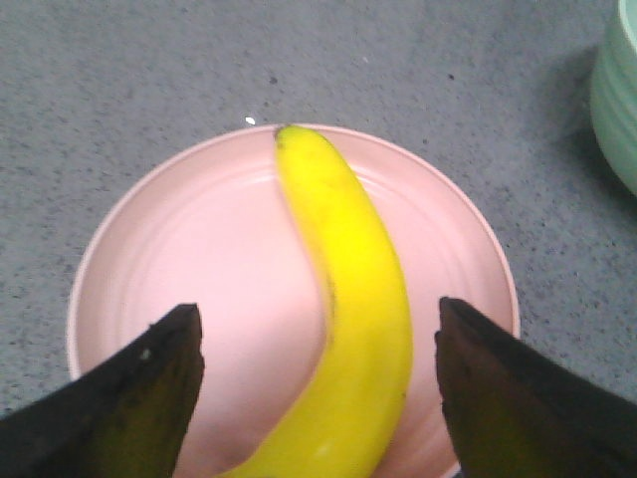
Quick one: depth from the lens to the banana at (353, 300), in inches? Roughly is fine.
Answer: Looks like 8 inches.
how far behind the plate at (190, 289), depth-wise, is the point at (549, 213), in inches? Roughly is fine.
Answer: 2 inches behind.
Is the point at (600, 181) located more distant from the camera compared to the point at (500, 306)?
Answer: yes
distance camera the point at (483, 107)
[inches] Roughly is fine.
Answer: Maybe 13 inches.
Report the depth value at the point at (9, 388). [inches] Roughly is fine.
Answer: Roughly 8 inches.
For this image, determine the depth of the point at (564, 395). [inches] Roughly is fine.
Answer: 3 inches from the camera.
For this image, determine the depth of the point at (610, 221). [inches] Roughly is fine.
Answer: It's roughly 11 inches from the lens.
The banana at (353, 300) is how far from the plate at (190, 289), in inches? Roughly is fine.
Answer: approx 4 inches
